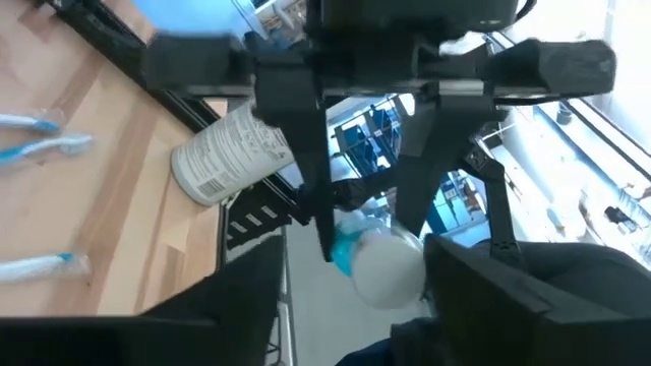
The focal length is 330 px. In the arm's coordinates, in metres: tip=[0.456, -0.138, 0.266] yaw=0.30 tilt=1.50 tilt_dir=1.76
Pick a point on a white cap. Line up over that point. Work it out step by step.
White cap: at (388, 278)
Where the gripper would land: (358, 243)
Offset right in the picture: about 0.008 m
Offset up in the picture: about -0.013 m
Picture right, in the arm's axes = (cos(yaw), sin(yaw)) = (cos(0.30), sin(0.30)) = (0.955, 0.296)
Picture up, in the arm's axes = (-sin(yaw), cos(yaw)) = (-0.296, 0.955)
Move = offset right * picture right + offset up * picture up = 0.008 * (0.955, 0.296) + (-0.013) * (-0.296, 0.955) = (0.011, -0.010) m
Goal = tip + move = (0.456, -0.138) + (0.011, -0.010) = (0.467, -0.148) m
Length of the move = sqrt(0.011^2 + (-0.010)^2) = 0.015 m
Lined up to begin with (within 0.02 m)? 0.015 < 0.02, so yes
